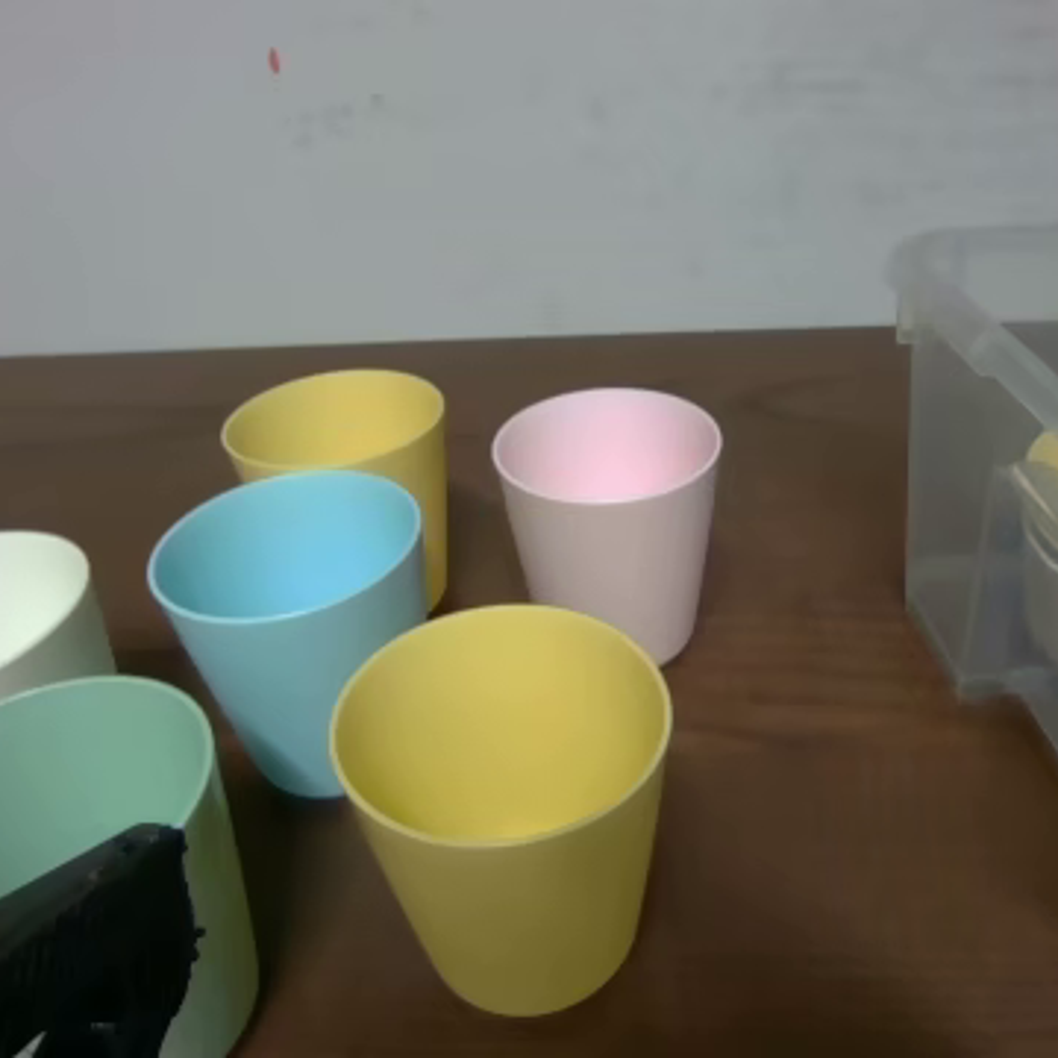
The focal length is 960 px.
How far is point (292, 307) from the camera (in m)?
0.58
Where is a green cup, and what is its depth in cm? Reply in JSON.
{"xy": [80, 762], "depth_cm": 23.3}
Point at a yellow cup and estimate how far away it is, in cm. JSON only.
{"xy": [506, 709], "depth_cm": 25.3}
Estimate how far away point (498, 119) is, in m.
0.52
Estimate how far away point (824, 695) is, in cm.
33.4
